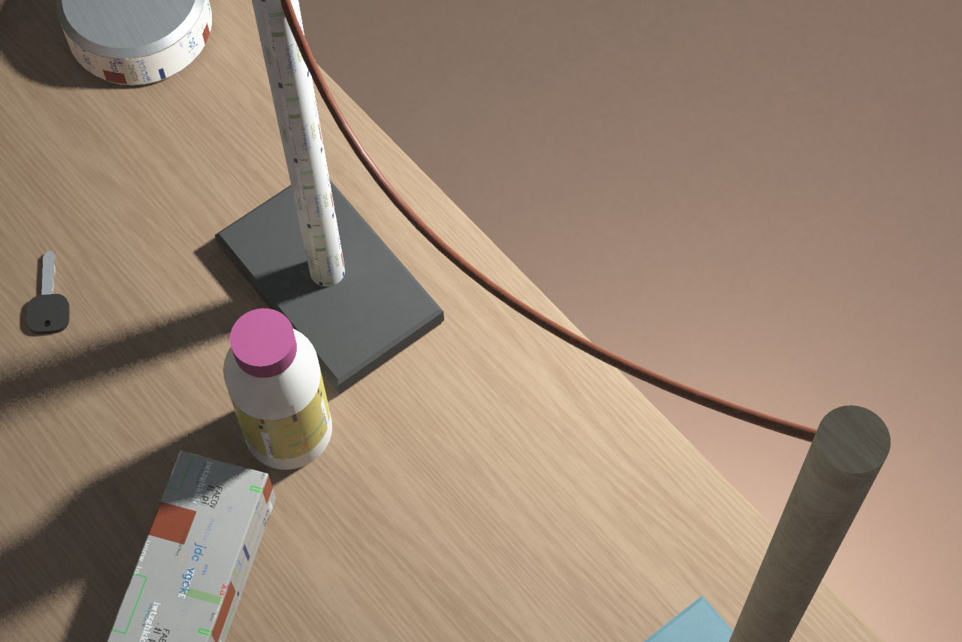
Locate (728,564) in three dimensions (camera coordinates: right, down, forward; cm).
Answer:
(12.5, 12.3, 88.3)

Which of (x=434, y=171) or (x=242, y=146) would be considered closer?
(x=242, y=146)

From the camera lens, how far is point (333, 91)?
1.01 m

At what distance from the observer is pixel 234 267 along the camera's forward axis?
96.1 cm

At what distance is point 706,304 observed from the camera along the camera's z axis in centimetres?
164.5

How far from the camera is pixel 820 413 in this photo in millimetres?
1596

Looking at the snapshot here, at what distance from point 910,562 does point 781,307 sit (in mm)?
266

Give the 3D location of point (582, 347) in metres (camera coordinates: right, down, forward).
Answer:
(0.038, 0.010, 0.652)

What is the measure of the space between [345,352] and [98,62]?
231mm

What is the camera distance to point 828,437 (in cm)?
50.3

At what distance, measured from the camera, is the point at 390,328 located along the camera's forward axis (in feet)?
3.04

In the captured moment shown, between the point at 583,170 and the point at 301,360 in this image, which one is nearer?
the point at 301,360

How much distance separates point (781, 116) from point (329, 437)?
0.94 meters

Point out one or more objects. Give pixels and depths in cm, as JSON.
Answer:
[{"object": "key", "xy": [48, 303], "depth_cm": 94.9}]

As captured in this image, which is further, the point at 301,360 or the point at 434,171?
the point at 434,171

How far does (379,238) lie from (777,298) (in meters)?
0.77

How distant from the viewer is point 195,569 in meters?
0.85

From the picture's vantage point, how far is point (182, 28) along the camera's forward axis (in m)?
0.99
